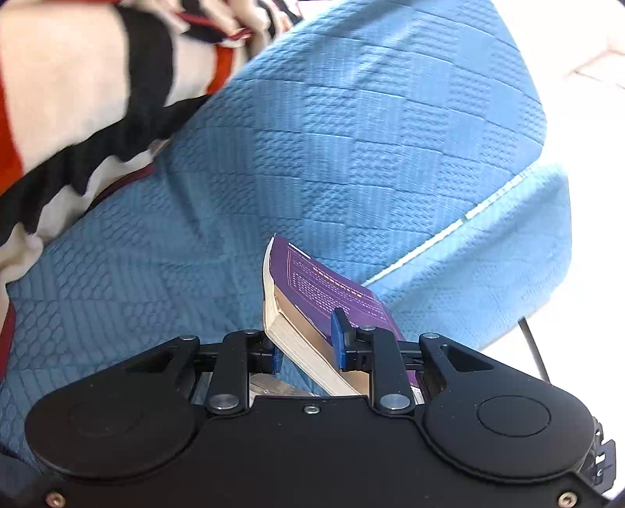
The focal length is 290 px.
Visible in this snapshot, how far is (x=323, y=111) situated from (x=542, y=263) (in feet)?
1.713

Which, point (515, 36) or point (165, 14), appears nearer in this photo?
point (165, 14)

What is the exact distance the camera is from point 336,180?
39.1cm

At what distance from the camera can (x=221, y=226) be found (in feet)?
1.330

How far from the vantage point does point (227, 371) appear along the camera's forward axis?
74mm

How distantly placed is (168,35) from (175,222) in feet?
0.740

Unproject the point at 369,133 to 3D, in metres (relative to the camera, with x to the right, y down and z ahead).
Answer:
(0.079, -0.148, 0.356)

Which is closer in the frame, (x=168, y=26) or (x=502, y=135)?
(x=168, y=26)

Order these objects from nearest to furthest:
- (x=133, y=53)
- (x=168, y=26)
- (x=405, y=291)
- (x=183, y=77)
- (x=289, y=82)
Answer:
(x=133, y=53)
(x=168, y=26)
(x=183, y=77)
(x=289, y=82)
(x=405, y=291)

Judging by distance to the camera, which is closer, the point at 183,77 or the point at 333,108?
the point at 183,77

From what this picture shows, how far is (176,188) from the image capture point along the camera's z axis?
1.175ft

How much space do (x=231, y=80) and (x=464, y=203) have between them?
0.371 m

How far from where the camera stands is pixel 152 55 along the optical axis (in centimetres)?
19.3

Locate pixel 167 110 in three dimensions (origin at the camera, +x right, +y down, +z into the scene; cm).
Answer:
(-16.3, -15.6, 28.2)

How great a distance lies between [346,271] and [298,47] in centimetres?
33.6

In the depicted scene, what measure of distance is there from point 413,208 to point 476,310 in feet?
0.935

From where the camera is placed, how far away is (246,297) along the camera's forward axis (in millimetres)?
387

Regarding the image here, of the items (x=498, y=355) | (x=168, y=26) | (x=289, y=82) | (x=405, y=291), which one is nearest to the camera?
(x=168, y=26)

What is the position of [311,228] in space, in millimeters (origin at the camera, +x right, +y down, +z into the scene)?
(3, -26, 433)

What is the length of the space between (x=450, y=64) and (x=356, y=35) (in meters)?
0.134

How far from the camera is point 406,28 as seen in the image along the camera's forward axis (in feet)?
0.913

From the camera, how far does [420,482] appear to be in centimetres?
3.6

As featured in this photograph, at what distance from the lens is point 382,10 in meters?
0.264
